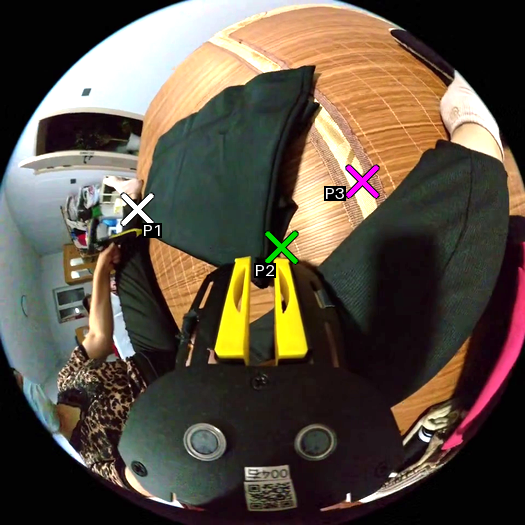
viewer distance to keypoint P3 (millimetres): 167
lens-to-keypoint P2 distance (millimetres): 254
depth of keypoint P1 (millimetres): 630
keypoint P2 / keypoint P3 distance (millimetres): 163
